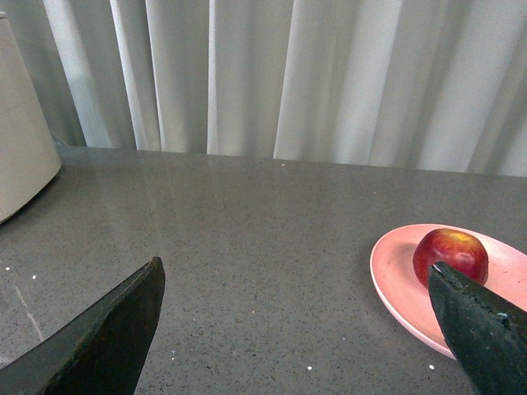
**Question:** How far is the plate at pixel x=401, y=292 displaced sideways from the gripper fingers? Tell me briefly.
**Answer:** Probably 163 millimeters to the right.

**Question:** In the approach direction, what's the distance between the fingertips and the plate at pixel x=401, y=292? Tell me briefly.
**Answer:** The plate at pixel x=401, y=292: 217 millimeters.

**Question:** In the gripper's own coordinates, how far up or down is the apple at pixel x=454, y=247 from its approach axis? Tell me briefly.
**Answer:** The gripper should go 165 millimeters down.

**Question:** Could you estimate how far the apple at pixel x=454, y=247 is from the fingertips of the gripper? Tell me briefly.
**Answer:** I estimate 352 millimeters.

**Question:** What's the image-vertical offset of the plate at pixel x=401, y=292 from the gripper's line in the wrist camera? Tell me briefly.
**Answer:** Offset is 229 millimeters down.

